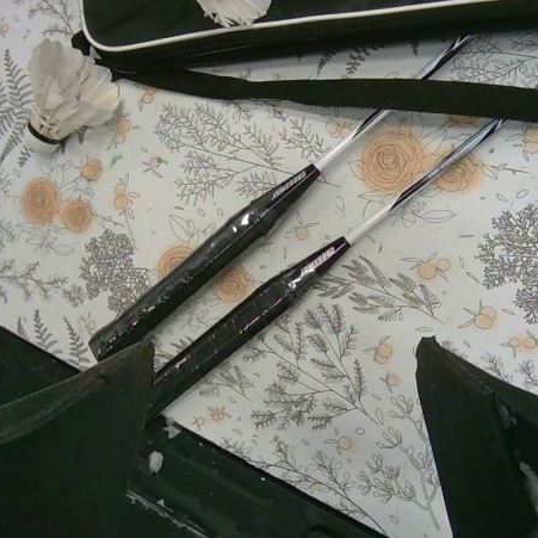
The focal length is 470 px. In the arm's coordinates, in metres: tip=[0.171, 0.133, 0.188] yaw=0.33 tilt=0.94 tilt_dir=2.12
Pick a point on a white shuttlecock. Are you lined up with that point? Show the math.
White shuttlecock: pixel (62, 66)
Spot straight below the gripper: (360, 328)
Offset right in the picture ≈ -0.223 m
Offset up in the picture ≈ 0.198 m
Picture right, in the arm's axes = (cos(yaw), sin(yaw)) = (cos(0.33), sin(0.33)) = (0.946, 0.324)
Picture up, in the arm's axes = (-sin(yaw), cos(yaw)) = (-0.324, 0.946)
Move = offset right × picture right + offset up × picture up = -0.223 × (0.946, 0.324) + 0.198 × (-0.324, 0.946) = (-0.275, 0.115) m
New position = tip + move = (0.171, 0.133) + (-0.275, 0.115) = (-0.104, 0.248) m
Distance to move = √((-0.275)² + 0.115²) = 0.298 m
Lined up (within 0.02 m)? 0.298 ≥ 0.02, so no
